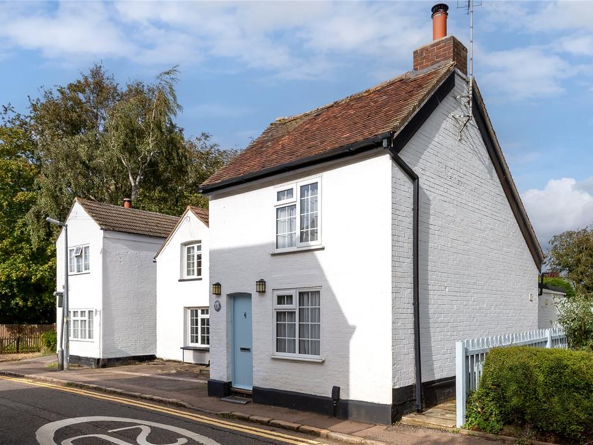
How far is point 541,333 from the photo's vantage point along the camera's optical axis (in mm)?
12676

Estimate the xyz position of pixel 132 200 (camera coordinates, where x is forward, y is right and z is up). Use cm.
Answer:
(3357, -1024, 136)

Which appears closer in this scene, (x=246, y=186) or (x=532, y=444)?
(x=532, y=444)

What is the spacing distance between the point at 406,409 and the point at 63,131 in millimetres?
35155

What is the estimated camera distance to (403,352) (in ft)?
34.6

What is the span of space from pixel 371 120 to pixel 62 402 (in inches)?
410

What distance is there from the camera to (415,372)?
10756mm

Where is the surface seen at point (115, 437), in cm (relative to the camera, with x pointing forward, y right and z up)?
(964, -323, -385)

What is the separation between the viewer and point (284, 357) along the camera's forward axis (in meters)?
12.2

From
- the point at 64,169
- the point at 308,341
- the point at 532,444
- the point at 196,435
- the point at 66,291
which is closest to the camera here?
the point at 532,444

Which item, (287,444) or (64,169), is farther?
(64,169)

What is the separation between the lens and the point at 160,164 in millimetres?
34412

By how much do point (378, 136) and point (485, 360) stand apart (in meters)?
4.60

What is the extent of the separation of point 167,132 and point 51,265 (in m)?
10.9

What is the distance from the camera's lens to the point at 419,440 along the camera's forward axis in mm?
8921

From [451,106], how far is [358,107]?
2285 mm

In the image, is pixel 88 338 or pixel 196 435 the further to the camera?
pixel 88 338

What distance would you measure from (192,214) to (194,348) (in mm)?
5538

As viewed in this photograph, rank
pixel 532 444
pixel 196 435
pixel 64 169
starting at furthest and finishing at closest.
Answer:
pixel 64 169, pixel 196 435, pixel 532 444

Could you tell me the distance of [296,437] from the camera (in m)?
9.77

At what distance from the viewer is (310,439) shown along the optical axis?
9656 millimetres

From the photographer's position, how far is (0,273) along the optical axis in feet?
106

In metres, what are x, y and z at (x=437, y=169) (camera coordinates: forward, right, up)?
(12.21, 3.20, 1.19)
